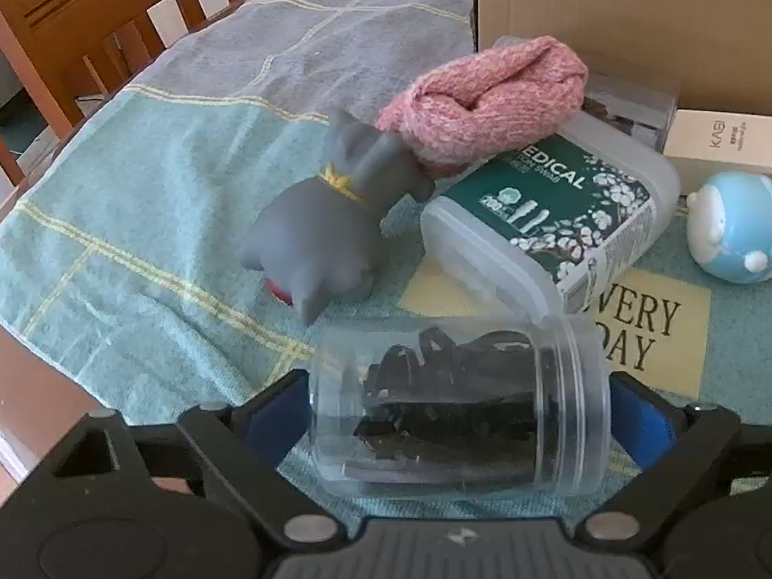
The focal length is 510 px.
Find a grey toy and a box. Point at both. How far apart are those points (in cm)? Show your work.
Grey toy: at (329, 221), depth ≈ 17.5 cm
Box: at (707, 21), depth ≈ 20.2 cm
Offset in the image plane ≈ 18.9 cm
Depth offset = 20.2 − 17.5 = 2.7 cm
Straight-line distance = √(offset in the image plane² + depth offset²) = √(18.9² + 2.7²) = 19.1 cm
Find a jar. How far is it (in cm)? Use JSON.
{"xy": [460, 405], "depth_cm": 11.9}
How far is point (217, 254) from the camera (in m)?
0.210
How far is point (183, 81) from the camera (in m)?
0.318
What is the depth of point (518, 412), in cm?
11.8
